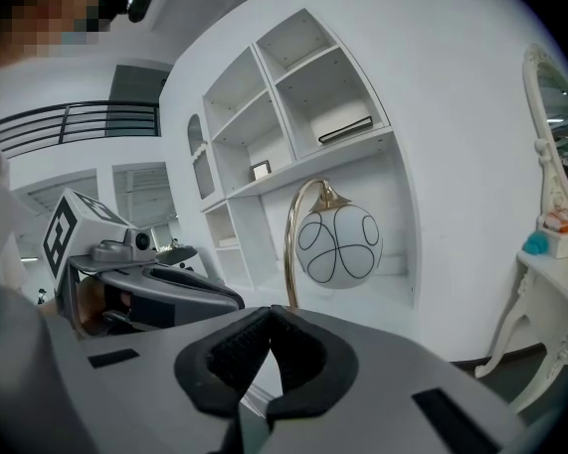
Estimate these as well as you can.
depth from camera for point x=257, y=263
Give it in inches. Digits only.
32
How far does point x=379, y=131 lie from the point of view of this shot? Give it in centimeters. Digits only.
32
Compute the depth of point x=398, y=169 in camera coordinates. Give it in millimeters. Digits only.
417
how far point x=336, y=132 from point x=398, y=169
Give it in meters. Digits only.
0.25
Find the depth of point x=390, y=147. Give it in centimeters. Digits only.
42
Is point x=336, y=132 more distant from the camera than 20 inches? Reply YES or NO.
NO
